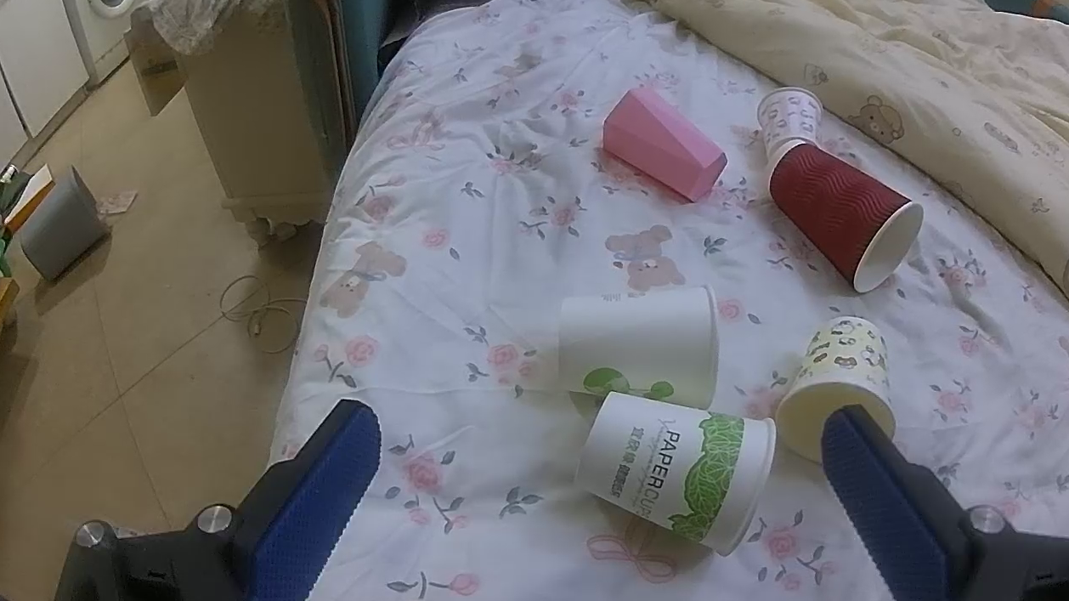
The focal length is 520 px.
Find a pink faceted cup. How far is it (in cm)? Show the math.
Pixel: (660, 146)
Opposite edges: (645, 176), (683, 114)
Apparent span = sqrt((683 - 645)**2 + (176 - 114)**2) = 73 px
Real span ~ 6.2 cm
Depth = focal length * real span / apparent span = 520 * 6.2 / 73 = 44.2 cm
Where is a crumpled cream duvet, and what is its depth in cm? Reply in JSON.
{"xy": [979, 36], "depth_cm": 71.9}
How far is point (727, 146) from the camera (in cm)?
50.3
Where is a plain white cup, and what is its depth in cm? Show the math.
Pixel: (639, 342)
Opposite edges: (557, 348), (718, 348)
Apparent span = 718 - 557 = 161 px
Real span ~ 8.3 cm
Depth = focal length * real span / apparent span = 520 * 8.3 / 161 = 26.8 cm
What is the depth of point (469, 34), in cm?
57.4
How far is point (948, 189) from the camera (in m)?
0.48
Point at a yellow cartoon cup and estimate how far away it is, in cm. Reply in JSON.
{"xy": [839, 384], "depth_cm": 24.8}
